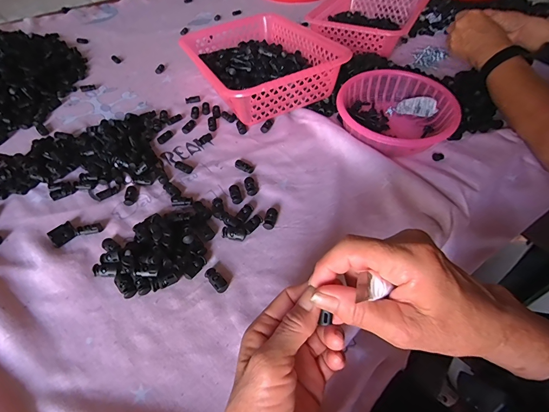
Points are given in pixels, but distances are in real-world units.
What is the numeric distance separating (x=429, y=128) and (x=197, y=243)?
15.38 inches

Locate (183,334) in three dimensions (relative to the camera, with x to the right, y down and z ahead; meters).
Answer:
(-0.087, 0.120, 0.307)

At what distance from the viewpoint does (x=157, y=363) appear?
288mm

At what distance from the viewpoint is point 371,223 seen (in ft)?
1.341

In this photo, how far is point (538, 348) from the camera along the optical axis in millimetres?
237

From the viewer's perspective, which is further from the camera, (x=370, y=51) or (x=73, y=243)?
(x=370, y=51)

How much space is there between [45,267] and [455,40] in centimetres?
73.8

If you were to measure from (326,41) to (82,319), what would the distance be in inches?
20.52

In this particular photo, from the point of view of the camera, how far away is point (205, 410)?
26.8 centimetres

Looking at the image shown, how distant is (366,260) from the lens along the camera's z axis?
8.84 inches

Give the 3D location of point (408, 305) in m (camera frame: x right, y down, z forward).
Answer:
(0.087, 0.065, 0.228)

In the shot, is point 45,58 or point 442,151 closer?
point 442,151

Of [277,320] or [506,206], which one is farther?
[506,206]

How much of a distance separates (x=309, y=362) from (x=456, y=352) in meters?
0.103

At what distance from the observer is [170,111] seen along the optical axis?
559 mm

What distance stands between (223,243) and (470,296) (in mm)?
240

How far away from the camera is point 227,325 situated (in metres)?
0.315

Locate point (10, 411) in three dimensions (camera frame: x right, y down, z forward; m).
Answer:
(-0.208, 0.162, 0.246)

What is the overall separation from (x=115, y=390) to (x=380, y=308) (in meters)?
0.225

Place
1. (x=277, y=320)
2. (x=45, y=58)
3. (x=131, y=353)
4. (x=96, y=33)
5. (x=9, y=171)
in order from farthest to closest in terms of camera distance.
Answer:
(x=96, y=33)
(x=45, y=58)
(x=9, y=171)
(x=131, y=353)
(x=277, y=320)

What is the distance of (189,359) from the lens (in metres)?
0.292

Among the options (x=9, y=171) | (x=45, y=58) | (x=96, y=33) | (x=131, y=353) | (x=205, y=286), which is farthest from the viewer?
(x=96, y=33)

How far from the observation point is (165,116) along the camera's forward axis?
0.539 meters
